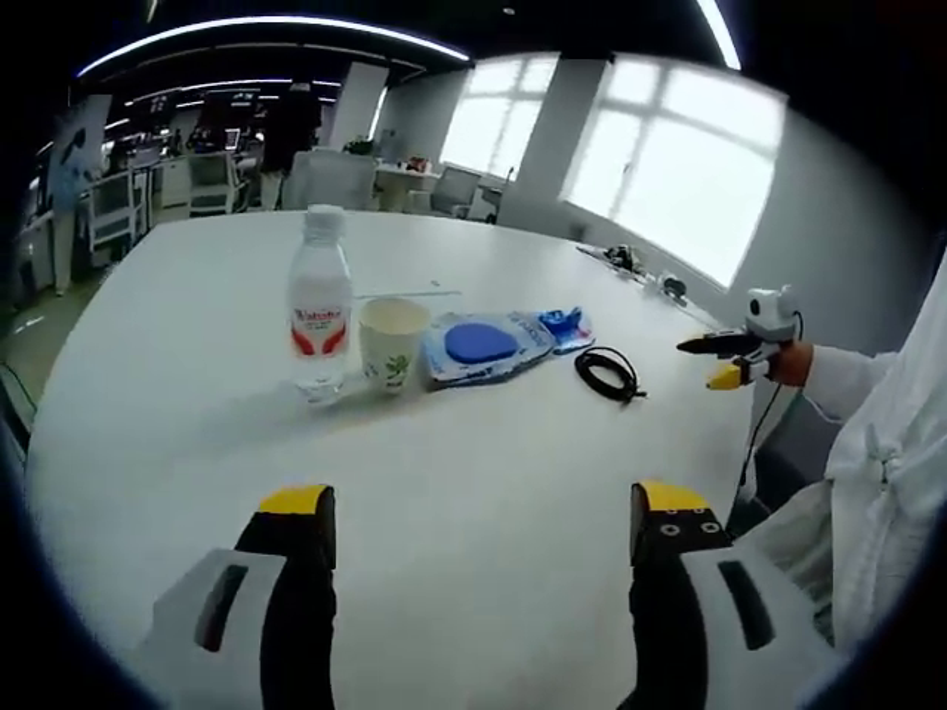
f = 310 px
* **the cup longest visible dimension:** 92 millimeters
* **depth to the cup:** 255 millimeters
